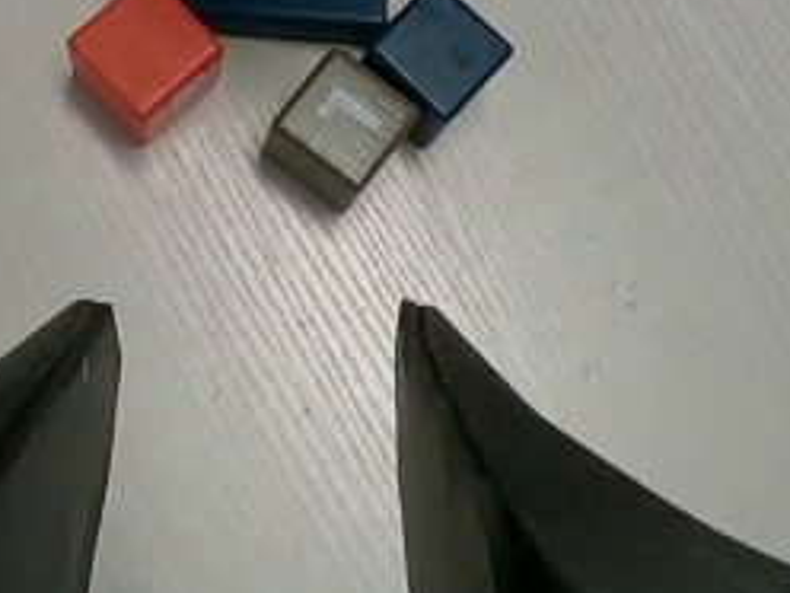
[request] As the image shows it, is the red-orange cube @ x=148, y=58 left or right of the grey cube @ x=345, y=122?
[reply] left
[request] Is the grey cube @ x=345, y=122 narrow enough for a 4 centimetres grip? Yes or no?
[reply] yes
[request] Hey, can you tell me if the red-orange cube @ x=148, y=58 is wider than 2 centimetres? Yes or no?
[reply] yes
